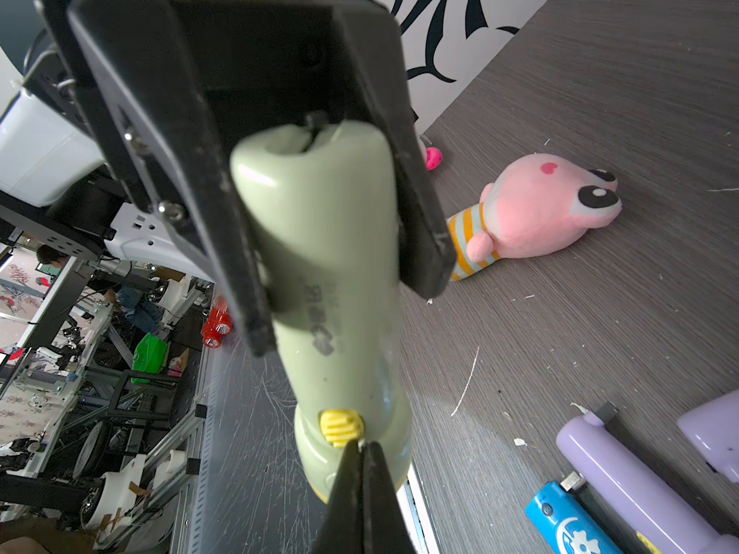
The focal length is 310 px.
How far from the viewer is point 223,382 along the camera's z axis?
761mm

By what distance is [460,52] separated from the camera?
1.967ft

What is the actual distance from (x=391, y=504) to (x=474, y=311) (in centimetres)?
33.2

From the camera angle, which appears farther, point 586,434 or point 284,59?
point 586,434

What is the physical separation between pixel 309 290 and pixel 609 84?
1.601 feet

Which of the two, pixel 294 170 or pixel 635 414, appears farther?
pixel 635 414

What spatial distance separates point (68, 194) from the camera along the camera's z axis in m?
0.33

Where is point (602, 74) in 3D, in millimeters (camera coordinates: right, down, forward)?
(293, -238, 391)

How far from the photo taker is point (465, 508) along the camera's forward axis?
0.29 meters

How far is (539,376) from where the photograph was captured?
298 millimetres

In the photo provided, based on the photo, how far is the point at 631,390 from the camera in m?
0.25

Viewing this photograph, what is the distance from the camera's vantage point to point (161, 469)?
2.573 ft

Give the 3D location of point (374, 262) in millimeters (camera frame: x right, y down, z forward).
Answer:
(1, -3, 65)

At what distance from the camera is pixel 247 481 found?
0.54 metres

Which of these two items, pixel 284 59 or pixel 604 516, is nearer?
pixel 284 59

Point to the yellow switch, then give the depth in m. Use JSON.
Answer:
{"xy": [341, 426], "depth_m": 0.087}

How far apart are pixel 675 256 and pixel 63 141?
1.662 feet

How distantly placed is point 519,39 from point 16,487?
137.4cm
